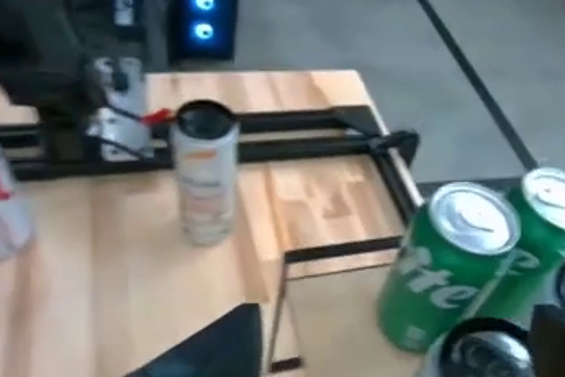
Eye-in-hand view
Q: If the gripper picked up the green can at column 464, row 231, would it bring it closer to the camera or farther from the camera to place it at the silver Diet Coke can at column 205, row 125?
A: farther
Q: relative to the silver Diet Coke can at column 205, row 125, is the green can at column 464, row 231 left or right in the picture?
A: right
Q: In the image, does the silver Diet Coke can at column 205, row 125 appear up or down from the green can at column 464, row 231?
A: up
